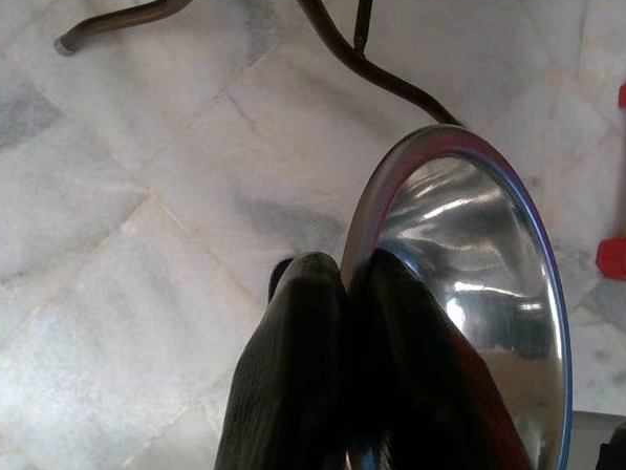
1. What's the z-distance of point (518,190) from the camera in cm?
15.3 centimetres.
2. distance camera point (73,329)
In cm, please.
63.7 centimetres.
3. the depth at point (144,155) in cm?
66.6 centimetres.
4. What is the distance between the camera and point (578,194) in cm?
77.6 centimetres.
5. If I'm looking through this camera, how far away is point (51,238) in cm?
64.5 centimetres.
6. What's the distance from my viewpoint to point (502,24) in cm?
79.9 centimetres.
